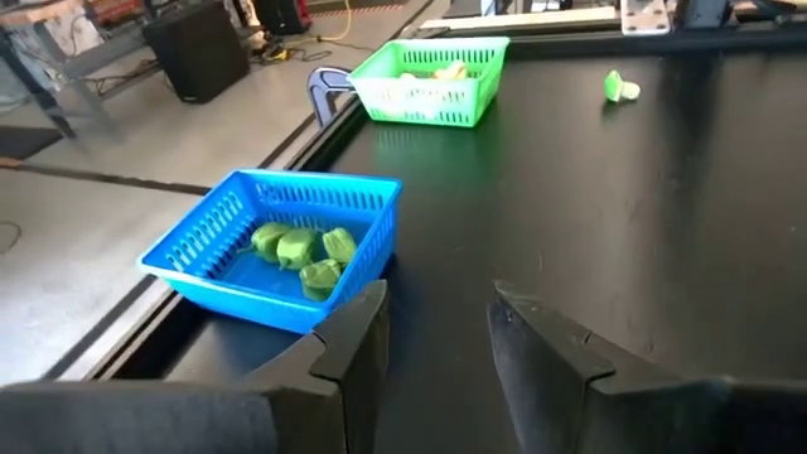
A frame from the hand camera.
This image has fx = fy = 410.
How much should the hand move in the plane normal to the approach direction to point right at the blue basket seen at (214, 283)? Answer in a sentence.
To line the gripper up with the blue basket seen at (214, 283) in its own frame, it should move 12.2 centimeters to the left and 5.5 centimeters down.
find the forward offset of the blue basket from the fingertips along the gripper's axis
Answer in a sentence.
Counting only the direction the gripper points, the blue basket is ahead of the jaw tips by 11.6 centimeters.
